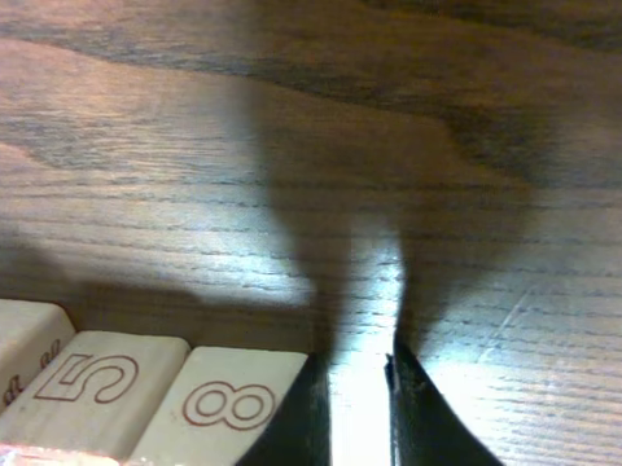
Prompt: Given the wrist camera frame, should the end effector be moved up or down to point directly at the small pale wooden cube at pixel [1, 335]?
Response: up

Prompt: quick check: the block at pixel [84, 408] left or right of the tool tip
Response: left

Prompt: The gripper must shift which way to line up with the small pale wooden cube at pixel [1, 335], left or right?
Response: left

